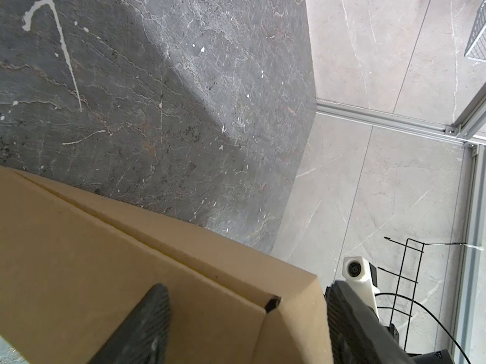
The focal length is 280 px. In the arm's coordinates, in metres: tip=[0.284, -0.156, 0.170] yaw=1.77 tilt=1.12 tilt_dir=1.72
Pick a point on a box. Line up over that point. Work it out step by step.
Box: at (110, 272)
Spot straight below the gripper: (144, 253)
Error right in the picture ~ -0.010 m
Error up in the picture ~ -0.001 m
Picture right, in the arm's axes = (cos(yaw), sin(yaw)) = (cos(1.77), sin(1.77)) = (-0.198, 0.980)
Picture up, in the arm's axes = (-sin(yaw), cos(yaw)) = (-0.980, -0.198)
Move = error right * picture right + error up * picture up = -0.010 * (-0.198, 0.980) + (-0.001) * (-0.980, -0.198) = (0.003, -0.010) m
Target = tip + move = (0.284, -0.156) + (0.003, -0.010) = (0.287, -0.166) m
Length of the move = sqrt(0.003**2 + (-0.010)**2) = 0.010 m
Lined up before moving (within 0.02 m)? 0.010 < 0.02, so yes
